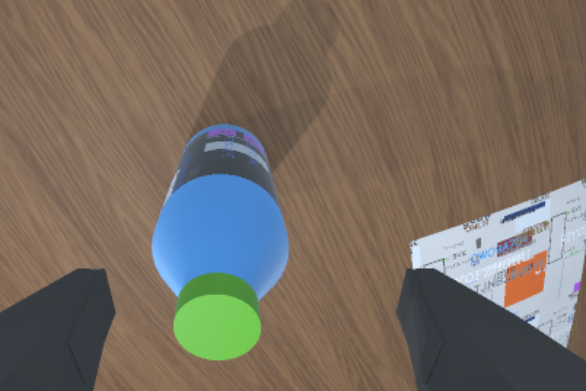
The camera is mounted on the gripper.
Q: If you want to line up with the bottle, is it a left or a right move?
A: Left, as far as I can tell.
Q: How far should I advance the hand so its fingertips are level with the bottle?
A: 0.041 metres.
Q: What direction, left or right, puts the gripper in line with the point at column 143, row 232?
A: I'd say left.
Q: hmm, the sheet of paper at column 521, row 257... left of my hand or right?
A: For the sheet of paper, it's right.
